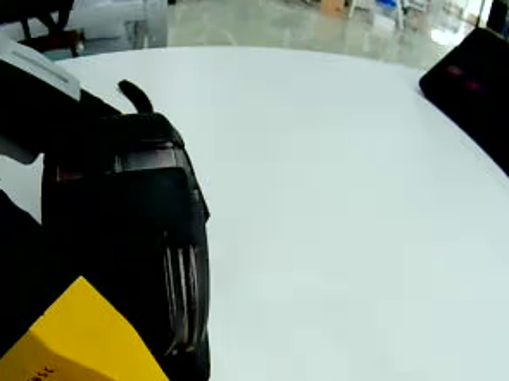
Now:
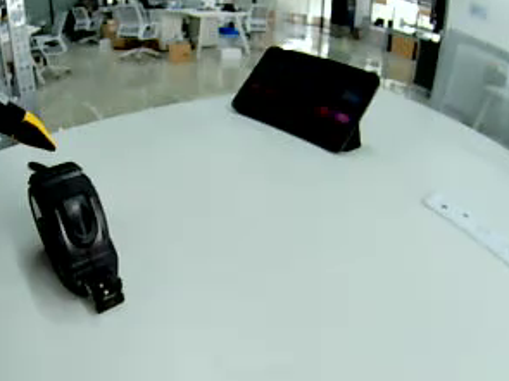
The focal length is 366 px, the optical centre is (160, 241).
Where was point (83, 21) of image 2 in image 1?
out of view
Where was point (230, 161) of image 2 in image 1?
[421, 176]
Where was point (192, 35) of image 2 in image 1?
out of view
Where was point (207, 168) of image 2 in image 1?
[390, 177]
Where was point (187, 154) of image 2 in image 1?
[360, 140]
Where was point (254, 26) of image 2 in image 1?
[412, 3]
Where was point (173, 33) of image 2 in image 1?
out of view
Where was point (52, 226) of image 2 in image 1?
moved
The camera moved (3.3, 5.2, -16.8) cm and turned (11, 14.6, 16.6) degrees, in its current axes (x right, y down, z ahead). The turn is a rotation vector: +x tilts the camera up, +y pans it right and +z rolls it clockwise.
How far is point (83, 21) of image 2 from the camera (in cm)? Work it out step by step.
Same point in image 1: out of view, so can't triangulate
Estimated depth ~ 464.4 cm
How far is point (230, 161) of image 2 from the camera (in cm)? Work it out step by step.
Same point in image 1: (421, 176)
Lens distortion: too large to triangulate
Estimated depth ~ 44.4 cm
